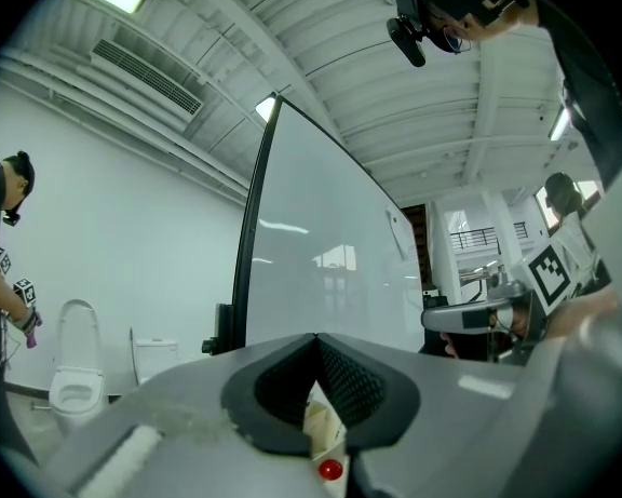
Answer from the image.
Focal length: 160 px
Prompt: Does the camera see the spot at column 354, row 311 at a greater distance than the spot at column 457, row 271?
Options: No | Yes
Response: No

Prompt: Of the spot at column 427, row 247 and the spot at column 447, row 293, which lies nearer to the camera?
Options: the spot at column 427, row 247 | the spot at column 447, row 293
Response: the spot at column 447, row 293

Prompt: need distance the spot at column 447, row 293 to the spot at column 173, row 231
Options: 372 cm | 795 cm
Response: 372 cm

